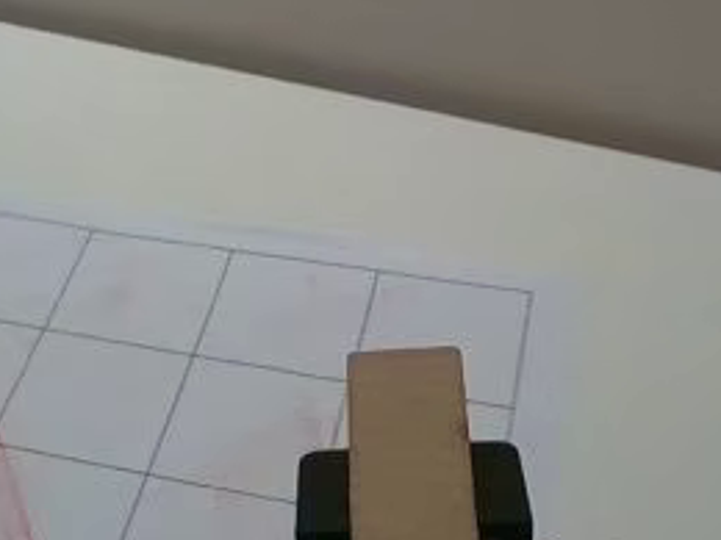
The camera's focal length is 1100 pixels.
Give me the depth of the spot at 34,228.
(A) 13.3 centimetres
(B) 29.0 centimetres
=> B
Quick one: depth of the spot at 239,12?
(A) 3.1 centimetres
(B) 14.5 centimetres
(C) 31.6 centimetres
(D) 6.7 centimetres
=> C
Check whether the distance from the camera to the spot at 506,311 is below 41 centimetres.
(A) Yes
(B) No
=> A
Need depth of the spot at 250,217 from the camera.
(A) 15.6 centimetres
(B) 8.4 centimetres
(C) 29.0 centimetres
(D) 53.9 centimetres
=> C
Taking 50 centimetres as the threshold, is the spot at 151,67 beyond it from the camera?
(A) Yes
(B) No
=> B
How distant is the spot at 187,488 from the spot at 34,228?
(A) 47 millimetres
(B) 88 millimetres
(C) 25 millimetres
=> B
